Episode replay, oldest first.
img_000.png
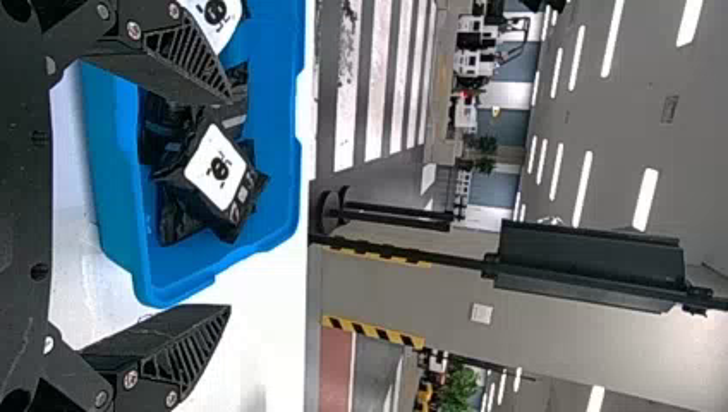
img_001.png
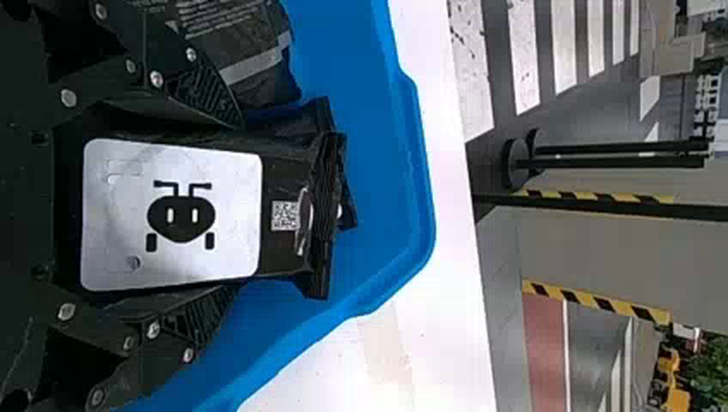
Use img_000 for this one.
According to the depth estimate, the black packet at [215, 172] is 1.1 feet from the camera.
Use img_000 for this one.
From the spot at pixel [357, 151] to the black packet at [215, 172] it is 9.6 feet.
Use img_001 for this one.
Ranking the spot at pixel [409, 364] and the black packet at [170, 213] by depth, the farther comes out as the spot at pixel [409, 364].
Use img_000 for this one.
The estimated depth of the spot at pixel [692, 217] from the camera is 9.6 feet.
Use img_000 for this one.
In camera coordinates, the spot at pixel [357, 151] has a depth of 10.6 feet.
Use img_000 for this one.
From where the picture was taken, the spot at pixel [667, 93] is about 12.0 feet away.
